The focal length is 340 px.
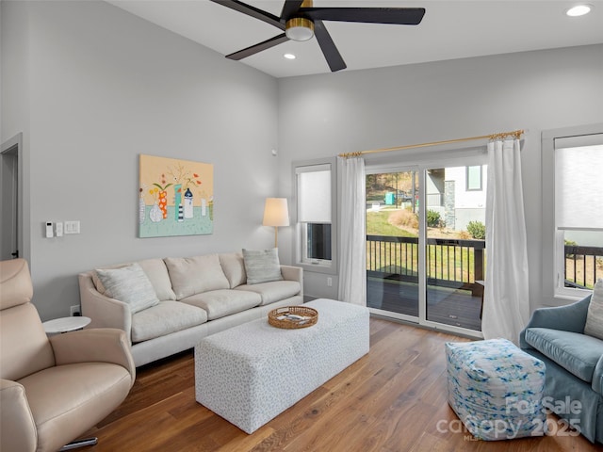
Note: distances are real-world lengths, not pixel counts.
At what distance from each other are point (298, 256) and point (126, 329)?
283cm

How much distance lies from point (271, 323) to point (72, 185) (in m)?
2.31

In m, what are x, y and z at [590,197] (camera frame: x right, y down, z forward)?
(2.61, -0.26, 3.07)

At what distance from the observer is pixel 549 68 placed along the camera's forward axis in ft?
10.7

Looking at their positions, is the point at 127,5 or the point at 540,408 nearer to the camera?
the point at 540,408

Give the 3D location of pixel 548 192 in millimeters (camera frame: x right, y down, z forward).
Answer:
(2365, -320, 3256)

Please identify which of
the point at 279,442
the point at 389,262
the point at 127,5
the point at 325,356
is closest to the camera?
the point at 279,442

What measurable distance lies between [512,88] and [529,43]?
414 millimetres

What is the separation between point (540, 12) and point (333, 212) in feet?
9.68

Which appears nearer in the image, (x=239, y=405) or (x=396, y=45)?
(x=239, y=405)

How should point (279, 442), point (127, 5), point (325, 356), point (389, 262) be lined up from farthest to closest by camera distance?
point (389, 262)
point (127, 5)
point (325, 356)
point (279, 442)

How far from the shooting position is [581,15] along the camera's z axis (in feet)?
8.67

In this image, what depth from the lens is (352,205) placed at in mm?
4496

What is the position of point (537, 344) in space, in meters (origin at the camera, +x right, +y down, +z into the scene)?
(1.69, 0.85, 2.44)

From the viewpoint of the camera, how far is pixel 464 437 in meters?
2.10

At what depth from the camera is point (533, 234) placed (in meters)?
3.36

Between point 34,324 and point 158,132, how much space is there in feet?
7.88

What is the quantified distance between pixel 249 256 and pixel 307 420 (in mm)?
2442

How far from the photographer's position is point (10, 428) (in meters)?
1.44

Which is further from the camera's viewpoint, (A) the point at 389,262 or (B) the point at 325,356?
(A) the point at 389,262

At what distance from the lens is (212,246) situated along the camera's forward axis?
14.6ft

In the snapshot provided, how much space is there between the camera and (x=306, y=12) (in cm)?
226

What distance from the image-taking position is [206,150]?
438 cm
